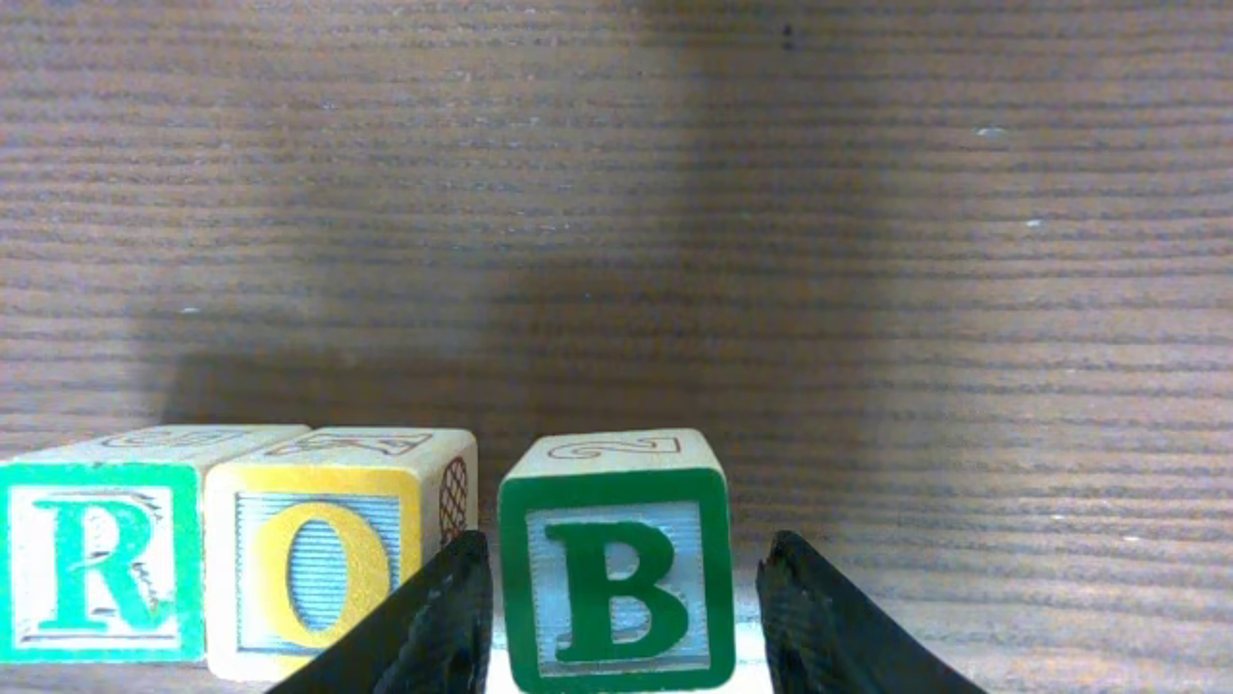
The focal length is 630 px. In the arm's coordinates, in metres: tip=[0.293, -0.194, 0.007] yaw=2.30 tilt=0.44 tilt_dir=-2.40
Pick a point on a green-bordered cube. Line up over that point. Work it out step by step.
Green-bordered cube: pixel (101, 498)
Going straight down, the gripper lands at: (615, 569)
Gap right in the image ≈ -0.069 m
Gap up in the image ≈ 0.013 m
Image right, in the arm's axes = (cos(yaw), sin(yaw)) = (cos(2.30), sin(2.30)) = (-0.666, 0.746)
Image up, in the arm's axes = (-sin(yaw), cos(yaw)) = (-0.746, -0.666)
Move = gap right · image right + gap up · image up = -0.069 · (-0.666, 0.746) + 0.013 · (-0.746, -0.666) = (0.036, -0.060) m
Target = tip + move = (0.293, -0.194) + (0.036, -0.060) = (0.329, -0.254) m
Length of the move = √(0.036² + (-0.060)²) = 0.070 m
Lined up before moving (within 0.02 m)? 0.070 ≥ 0.02, so no
